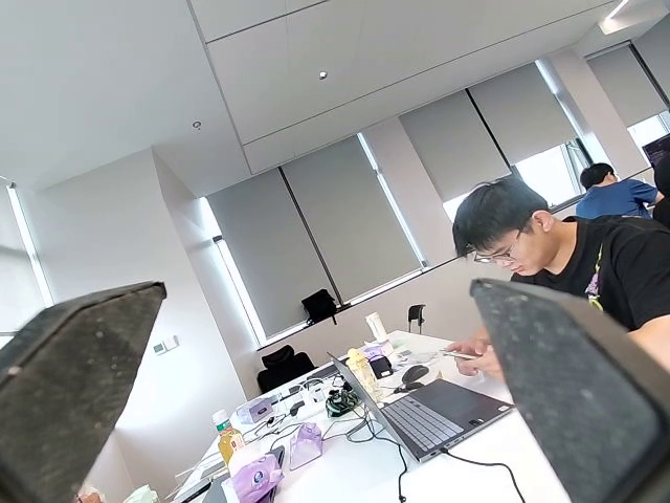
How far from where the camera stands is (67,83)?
1.632 m

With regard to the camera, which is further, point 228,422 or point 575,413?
point 228,422

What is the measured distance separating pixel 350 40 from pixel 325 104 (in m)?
0.578

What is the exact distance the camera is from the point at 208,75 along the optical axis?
6.431ft

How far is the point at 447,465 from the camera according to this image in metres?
0.582

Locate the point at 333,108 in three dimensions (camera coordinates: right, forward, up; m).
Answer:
(0.076, 2.766, 1.404)

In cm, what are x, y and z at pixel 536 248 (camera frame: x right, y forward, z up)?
(50.3, 75.5, 5.0)

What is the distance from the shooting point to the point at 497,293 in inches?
3.26

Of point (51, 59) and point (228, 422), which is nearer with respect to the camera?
point (228, 422)

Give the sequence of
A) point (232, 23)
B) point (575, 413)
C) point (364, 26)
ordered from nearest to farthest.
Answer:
point (575, 413) < point (232, 23) < point (364, 26)

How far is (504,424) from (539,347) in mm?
695

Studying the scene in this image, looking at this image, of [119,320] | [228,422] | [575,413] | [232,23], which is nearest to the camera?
[575,413]

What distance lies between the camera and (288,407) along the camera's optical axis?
1.316 metres

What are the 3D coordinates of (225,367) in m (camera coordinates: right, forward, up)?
(-0.653, 2.098, -0.641)

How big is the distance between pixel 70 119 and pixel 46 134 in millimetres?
179

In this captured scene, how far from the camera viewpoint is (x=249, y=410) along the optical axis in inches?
55.16

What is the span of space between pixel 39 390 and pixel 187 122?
8.453 feet

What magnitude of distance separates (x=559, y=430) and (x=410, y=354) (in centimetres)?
134.6

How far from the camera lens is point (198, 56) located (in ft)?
5.919

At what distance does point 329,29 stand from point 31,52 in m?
1.575

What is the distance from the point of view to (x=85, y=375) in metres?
0.075

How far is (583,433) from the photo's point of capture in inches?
2.44

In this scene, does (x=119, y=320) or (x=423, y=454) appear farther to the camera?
(x=423, y=454)
